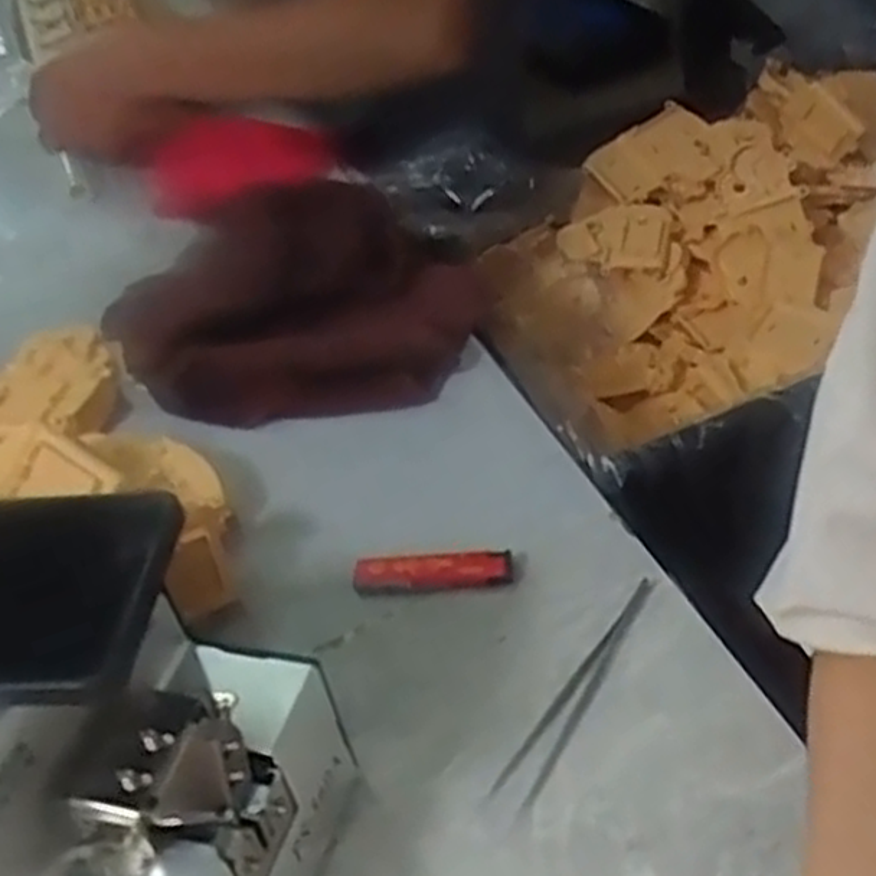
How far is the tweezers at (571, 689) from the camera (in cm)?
46.0
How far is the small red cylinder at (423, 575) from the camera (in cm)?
51.9
